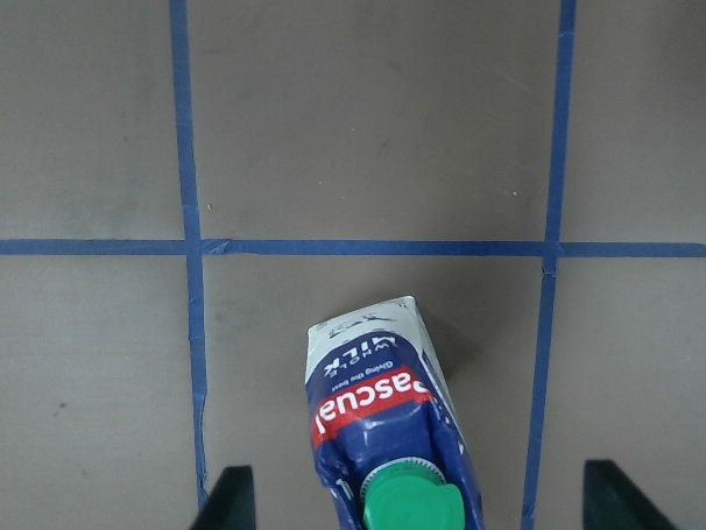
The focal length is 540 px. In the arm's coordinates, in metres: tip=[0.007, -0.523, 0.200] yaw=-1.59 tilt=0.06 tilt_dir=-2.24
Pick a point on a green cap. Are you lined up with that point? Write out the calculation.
Green cap: at (408, 513)
Where the gripper would land: (402, 422)
Gap right in the picture: about 0.000 m
Gap up in the picture: about -0.026 m
Picture right, in the arm's axes = (cos(yaw), sin(yaw)) = (cos(-1.59), sin(-1.59)) = (-0.019, -1.000)
Picture up, in the arm's axes = (-sin(yaw), cos(yaw)) = (1.000, -0.019)
Move = gap right * picture right + gap up * picture up = 0.000 * (-0.019, -1.000) + (-0.026) * (1.000, -0.019) = (-0.026, 0.000) m
Target = tip + move = (0.007, -0.523) + (-0.026, 0.000) = (-0.019, -0.523) m
Length of the move = sqrt((-0.026)^2 + 0.000^2) = 0.026 m
Lined up (within 0.02 m)? 0.026 >= 0.02, so no
